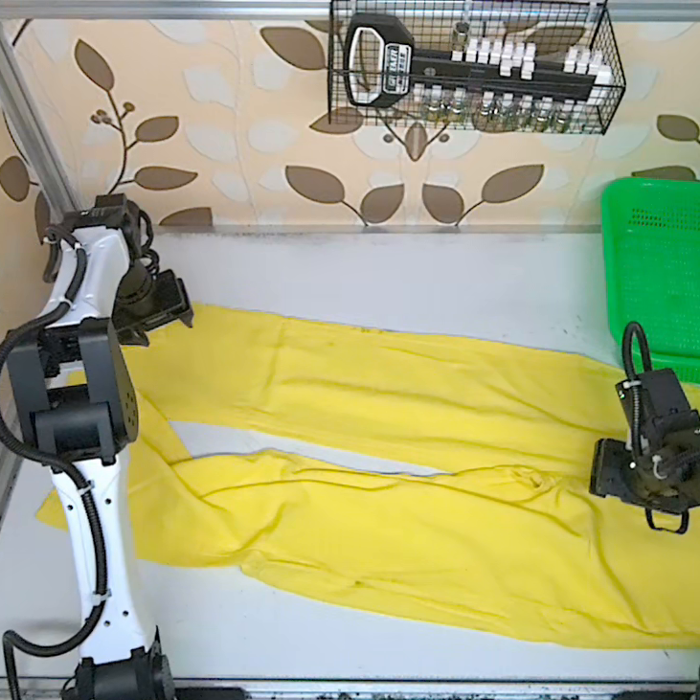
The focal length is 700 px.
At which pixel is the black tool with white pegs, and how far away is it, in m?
(383, 67), 0.861 m
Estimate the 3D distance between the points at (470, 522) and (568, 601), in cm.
14.3
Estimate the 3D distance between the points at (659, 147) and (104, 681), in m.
1.044
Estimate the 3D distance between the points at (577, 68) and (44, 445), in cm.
70.9
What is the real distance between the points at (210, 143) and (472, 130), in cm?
42.0
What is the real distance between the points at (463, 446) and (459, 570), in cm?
16.4
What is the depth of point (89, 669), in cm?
65.7
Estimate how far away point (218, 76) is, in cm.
103.0
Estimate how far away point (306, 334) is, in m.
1.091
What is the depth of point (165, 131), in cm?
111.4
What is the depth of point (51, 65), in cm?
102.4
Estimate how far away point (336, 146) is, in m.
1.130
